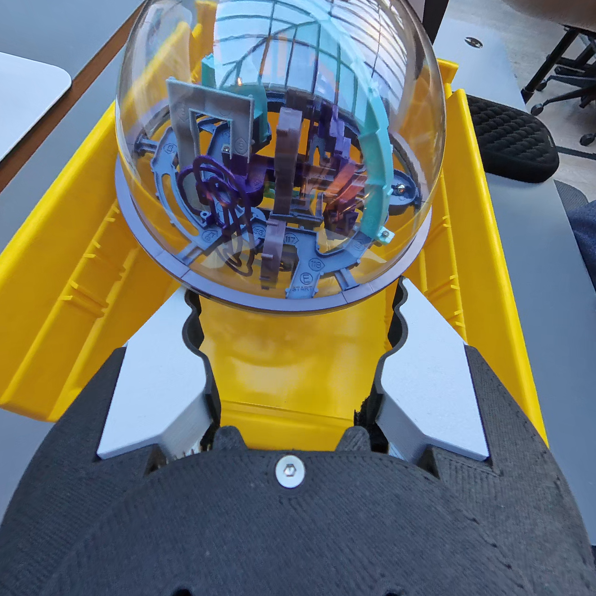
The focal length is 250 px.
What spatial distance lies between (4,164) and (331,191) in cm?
31.9

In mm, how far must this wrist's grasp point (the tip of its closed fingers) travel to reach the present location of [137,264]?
102

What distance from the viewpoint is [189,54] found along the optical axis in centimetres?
8.1

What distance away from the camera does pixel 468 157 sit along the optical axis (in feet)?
0.54

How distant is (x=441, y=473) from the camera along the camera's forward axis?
53 millimetres

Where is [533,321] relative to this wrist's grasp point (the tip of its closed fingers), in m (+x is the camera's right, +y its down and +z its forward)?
(0.226, 0.036, 0.087)

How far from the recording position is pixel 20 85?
0.26 m

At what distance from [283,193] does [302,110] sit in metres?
0.03

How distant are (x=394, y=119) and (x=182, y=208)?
85 millimetres

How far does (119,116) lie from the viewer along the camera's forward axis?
9.2 centimetres

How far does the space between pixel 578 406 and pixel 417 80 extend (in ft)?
0.93

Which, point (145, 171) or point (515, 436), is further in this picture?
point (145, 171)

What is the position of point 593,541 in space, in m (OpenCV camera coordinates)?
(0.206, 0.170, 0.174)

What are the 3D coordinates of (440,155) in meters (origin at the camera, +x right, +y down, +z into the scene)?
(0.060, -0.060, 0.106)

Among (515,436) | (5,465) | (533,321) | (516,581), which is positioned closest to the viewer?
(516,581)

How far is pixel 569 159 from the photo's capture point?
164.8cm

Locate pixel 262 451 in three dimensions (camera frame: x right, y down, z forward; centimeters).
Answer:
(-0.8, 3.3, 5.4)

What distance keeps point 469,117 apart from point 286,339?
0.672ft

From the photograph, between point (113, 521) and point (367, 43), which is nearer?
point (113, 521)

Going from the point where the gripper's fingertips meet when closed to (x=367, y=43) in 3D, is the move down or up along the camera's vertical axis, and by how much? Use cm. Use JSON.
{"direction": "up", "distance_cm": 7.0}

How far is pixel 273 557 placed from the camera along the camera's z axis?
0.131 ft

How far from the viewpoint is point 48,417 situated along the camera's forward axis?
117mm

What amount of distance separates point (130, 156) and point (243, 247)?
2.08 inches

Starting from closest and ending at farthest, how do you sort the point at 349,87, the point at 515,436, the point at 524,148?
the point at 515,436 → the point at 349,87 → the point at 524,148

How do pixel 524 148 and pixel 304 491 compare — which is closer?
pixel 304 491

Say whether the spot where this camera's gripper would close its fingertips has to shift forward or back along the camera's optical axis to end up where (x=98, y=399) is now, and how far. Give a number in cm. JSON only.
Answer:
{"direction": "back", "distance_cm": 8.4}

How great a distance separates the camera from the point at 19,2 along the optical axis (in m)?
0.32
